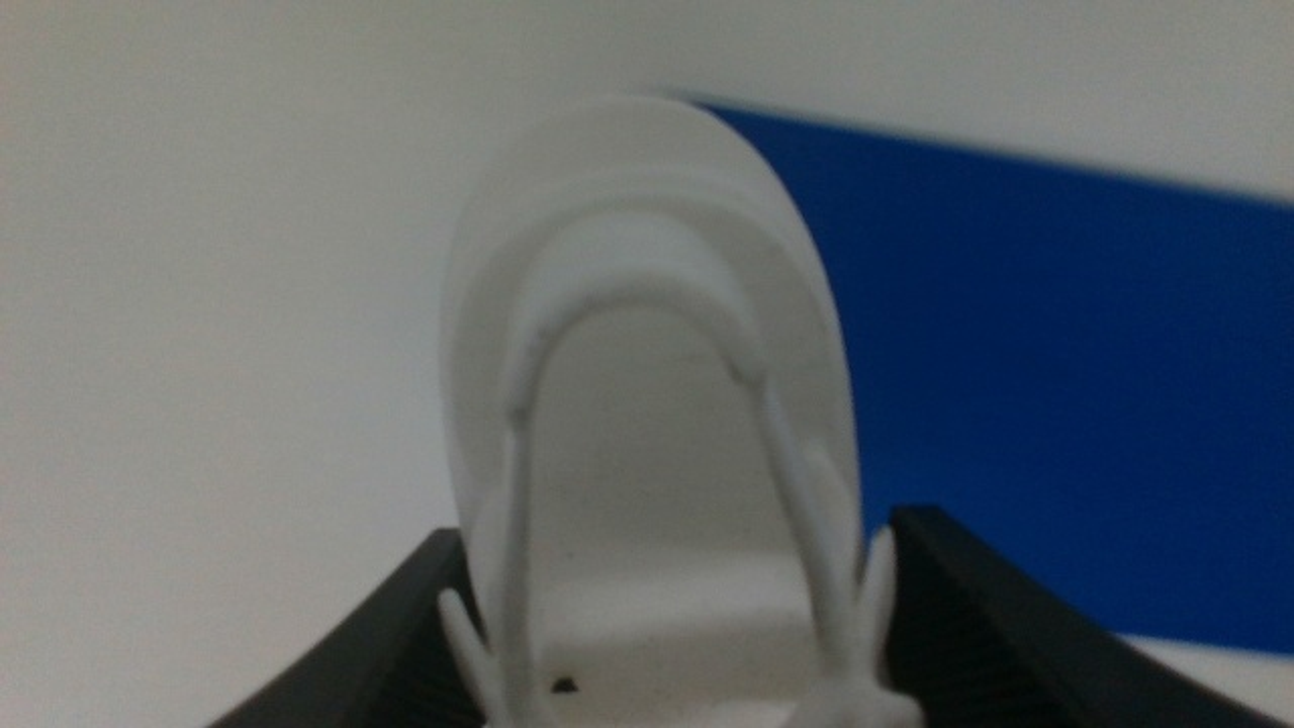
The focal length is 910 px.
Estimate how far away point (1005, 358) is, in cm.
18.7
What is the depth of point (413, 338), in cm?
18.8
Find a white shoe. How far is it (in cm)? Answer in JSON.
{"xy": [639, 587], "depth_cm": 10.7}
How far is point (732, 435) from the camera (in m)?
0.11
